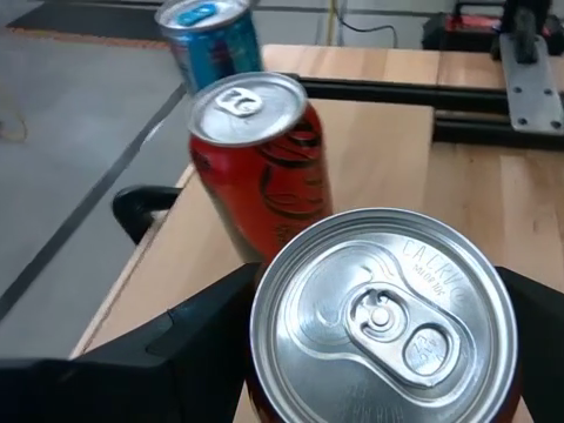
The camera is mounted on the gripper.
### For a vector drawn from the blue can at x=208, y=28 to the silver can at x=385, y=330 in image coordinates, does its horizontal component point right or left?
right

### If the photo is cropped starting at the upper edge, would the red can at x=255, y=125 be removed before the blue can at x=208, y=28?
no

### Suppose something hits the silver can at x=385, y=330 on the side opposite the red can at x=255, y=125. Does the silver can at x=385, y=330 move right or left in the image?
left

### If this scene were split into depth-ordered layers for compositing, would the layer for the silver can at x=385, y=330 sit above the layer for the blue can at x=208, y=28?
yes

